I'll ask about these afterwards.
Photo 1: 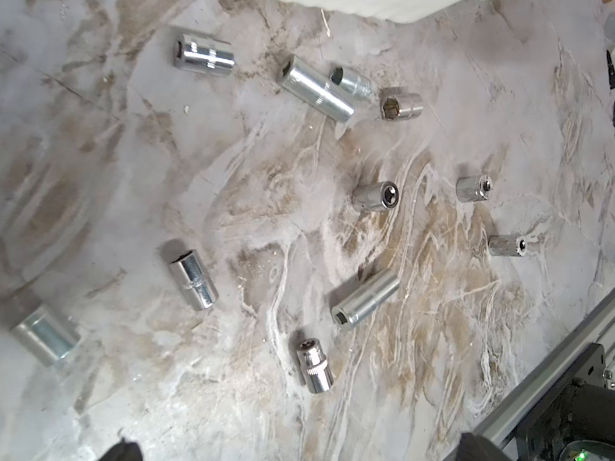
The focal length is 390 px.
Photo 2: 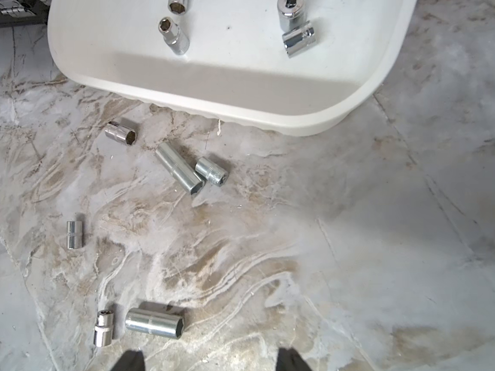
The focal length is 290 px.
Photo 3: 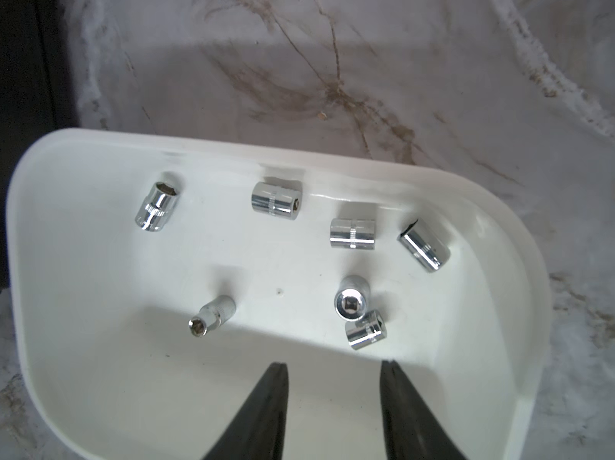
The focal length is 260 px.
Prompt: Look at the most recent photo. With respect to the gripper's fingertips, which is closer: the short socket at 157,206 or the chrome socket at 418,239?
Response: The chrome socket.

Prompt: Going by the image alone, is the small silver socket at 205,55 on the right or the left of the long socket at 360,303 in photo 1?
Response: Left.

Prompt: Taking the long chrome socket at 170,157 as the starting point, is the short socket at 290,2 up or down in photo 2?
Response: Up.

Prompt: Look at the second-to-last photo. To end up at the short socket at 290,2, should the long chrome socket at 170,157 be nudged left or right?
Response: Right.

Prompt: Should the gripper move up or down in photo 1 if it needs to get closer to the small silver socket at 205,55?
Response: Up.

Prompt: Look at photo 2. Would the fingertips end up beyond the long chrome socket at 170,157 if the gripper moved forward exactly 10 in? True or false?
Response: True.

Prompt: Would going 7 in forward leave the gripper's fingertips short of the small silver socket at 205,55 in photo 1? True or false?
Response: False.

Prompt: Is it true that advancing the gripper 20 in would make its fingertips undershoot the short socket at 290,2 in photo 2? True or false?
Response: False.

